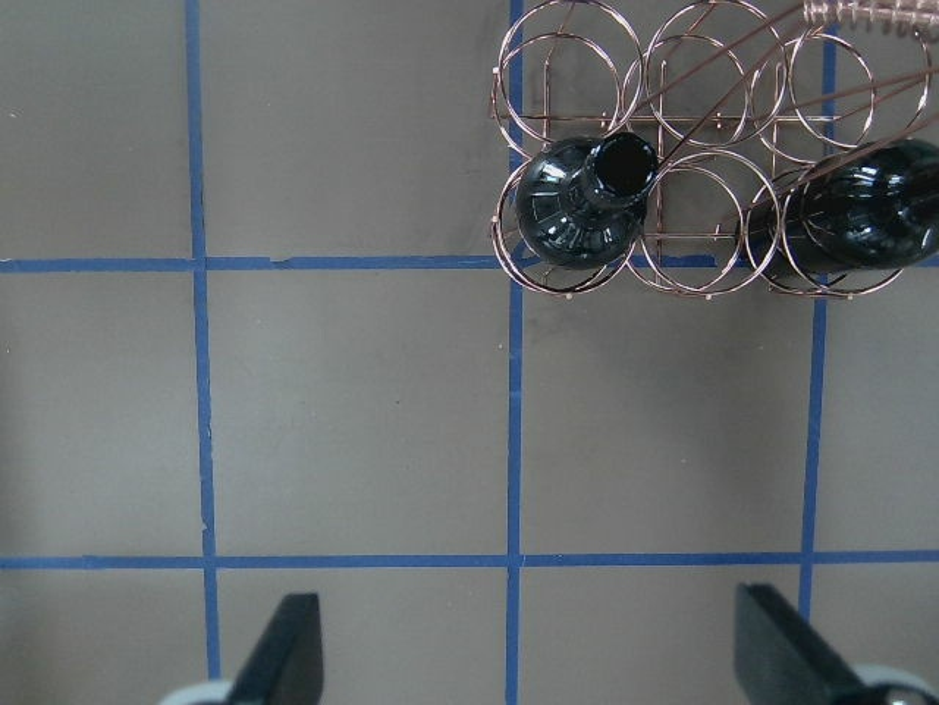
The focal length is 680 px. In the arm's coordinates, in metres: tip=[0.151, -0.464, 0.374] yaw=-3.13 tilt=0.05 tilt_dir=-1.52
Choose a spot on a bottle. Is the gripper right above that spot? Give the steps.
Bottle: pixel (602, 223)
Going straight down, the gripper lands at: (491, 403)
Offset right in the image ≈ 0.055 m
Offset up in the image ≈ 0.115 m
Image right, in the arm's axes = (cos(yaw), sin(yaw)) = (cos(-3.13), sin(-3.13)) = (-1.000, -0.012)
Image up, in the arm's axes = (-sin(yaw), cos(yaw)) = (0.012, -1.000)
Move = offset right · image right + offset up · image up = 0.055 · (-1.000, -0.012) + 0.115 · (0.012, -1.000) = (-0.054, -0.116) m
Goal = tip + move = (0.151, -0.464) + (-0.054, -0.116) = (0.097, -0.580) m
Distance to move = √((-0.054)² + (-0.116)²) = 0.128 m
Lined up (within 0.02 m)? 0.128 ≥ 0.02, so no
